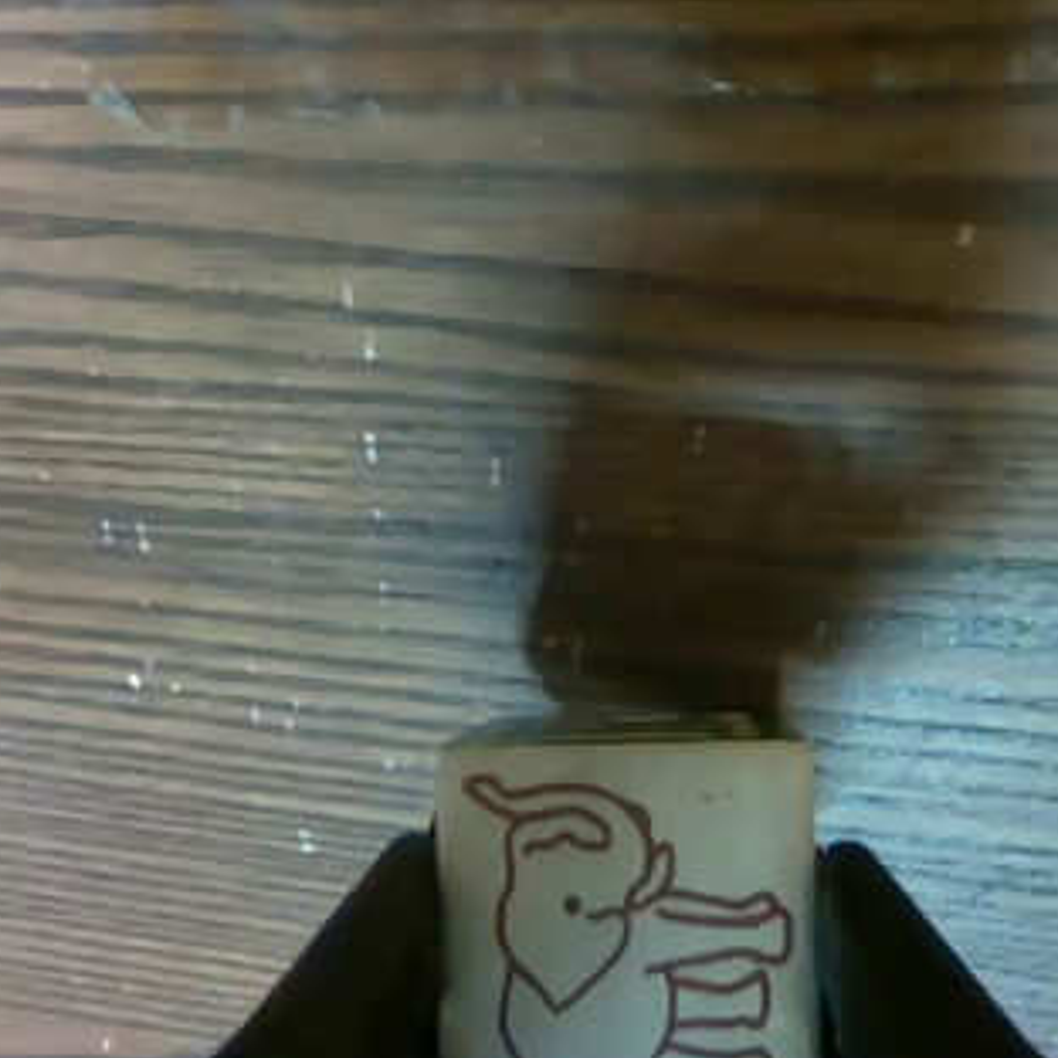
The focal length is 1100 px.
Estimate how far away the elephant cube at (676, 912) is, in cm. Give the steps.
Actual size ≈ 2.8 cm
Edge pixels: (445, 912), (815, 912)
Size in pixels = 815 - 445 = 370 px
Distance = focal length * actual size / size in pixels = 1100 * 2.8 / 370 = 8.3 cm
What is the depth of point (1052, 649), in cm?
10.6
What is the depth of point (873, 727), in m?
0.113
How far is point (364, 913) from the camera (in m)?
0.076
